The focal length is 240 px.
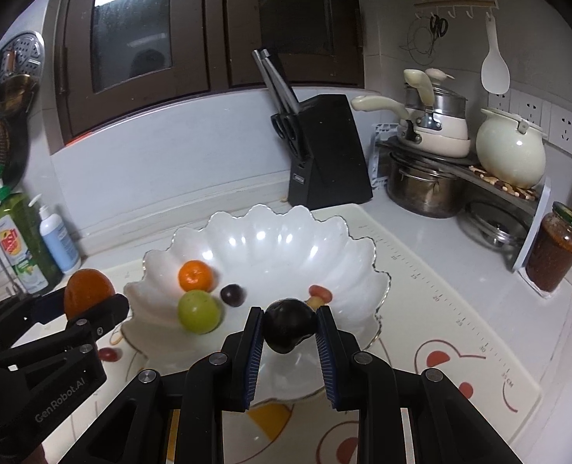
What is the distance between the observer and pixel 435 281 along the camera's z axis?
0.296 metres

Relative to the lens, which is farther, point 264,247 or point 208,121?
point 208,121

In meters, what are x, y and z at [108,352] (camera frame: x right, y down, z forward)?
(-0.219, 0.142, 0.205)

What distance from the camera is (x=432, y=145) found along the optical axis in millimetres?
387

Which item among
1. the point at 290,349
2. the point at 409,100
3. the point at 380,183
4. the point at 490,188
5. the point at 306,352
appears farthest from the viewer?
the point at 380,183

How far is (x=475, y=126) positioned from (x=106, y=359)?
800mm

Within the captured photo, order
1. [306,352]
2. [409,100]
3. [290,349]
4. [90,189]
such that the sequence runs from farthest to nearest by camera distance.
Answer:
[409,100] > [90,189] > [306,352] > [290,349]

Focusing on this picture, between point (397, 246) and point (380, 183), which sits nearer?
point (397, 246)

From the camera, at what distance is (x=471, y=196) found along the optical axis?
1.407 ft

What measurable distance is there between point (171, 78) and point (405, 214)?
1.925 ft

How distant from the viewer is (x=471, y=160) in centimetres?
37.5

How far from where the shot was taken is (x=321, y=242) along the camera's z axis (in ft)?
1.057

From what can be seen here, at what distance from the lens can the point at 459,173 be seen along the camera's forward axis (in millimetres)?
342

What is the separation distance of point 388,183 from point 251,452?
570 mm

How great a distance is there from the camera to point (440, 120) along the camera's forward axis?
36.2 centimetres

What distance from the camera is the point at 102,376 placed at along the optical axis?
71mm

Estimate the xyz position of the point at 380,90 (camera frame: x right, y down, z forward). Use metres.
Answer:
(0.245, -0.377, 0.515)

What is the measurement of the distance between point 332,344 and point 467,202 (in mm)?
548

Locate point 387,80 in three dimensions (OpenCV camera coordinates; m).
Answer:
(0.261, -0.404, 0.493)

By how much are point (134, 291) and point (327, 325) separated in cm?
23.6

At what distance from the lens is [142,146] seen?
0.390 m

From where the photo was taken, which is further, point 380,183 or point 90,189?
point 380,183

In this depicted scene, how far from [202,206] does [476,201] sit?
601mm
